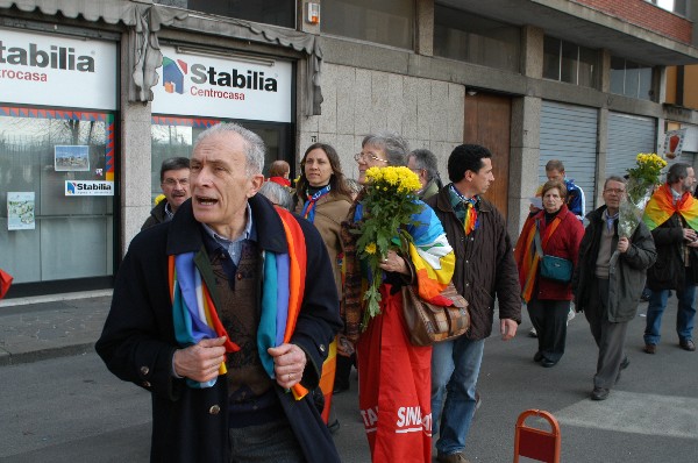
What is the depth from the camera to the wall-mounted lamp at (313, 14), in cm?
1155.5
